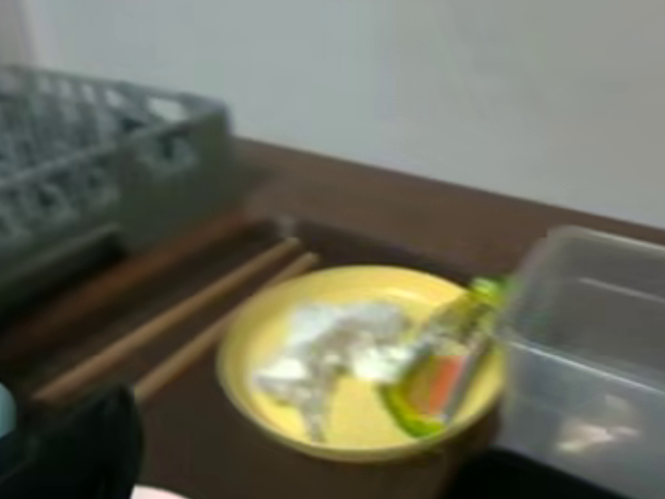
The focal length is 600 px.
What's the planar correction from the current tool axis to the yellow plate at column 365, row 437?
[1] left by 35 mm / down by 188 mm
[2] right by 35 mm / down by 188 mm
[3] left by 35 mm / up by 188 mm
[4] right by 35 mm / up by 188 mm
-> [1] left by 35 mm / down by 188 mm
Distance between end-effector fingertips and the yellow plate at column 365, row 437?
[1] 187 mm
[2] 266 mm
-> [2] 266 mm
